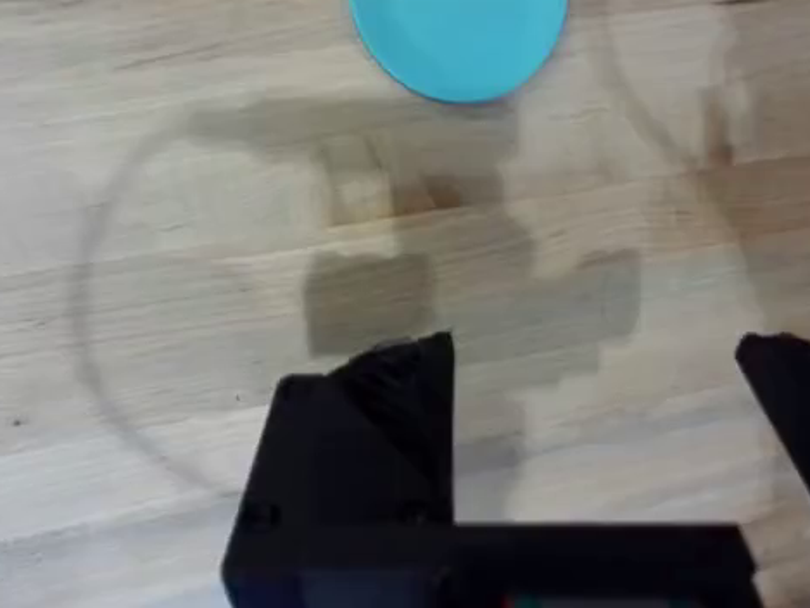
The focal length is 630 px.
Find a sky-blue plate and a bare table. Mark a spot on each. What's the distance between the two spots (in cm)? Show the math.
Sky-blue plate: pixel (460, 37), depth ~ 32.8 cm
Bare table: pixel (113, 192), depth ~ 31.7 cm
Offset in the image plane ~ 19.4 cm
Depth offset = 32.8 - 31.7 = 1.1 cm
Distance = sqrt(offset in the image plane**2 + depth offset**2) = sqrt(19.4**2 + 1.1**2) = 19.4 cm
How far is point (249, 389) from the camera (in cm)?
34.6
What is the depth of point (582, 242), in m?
0.366
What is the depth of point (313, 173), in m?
0.333
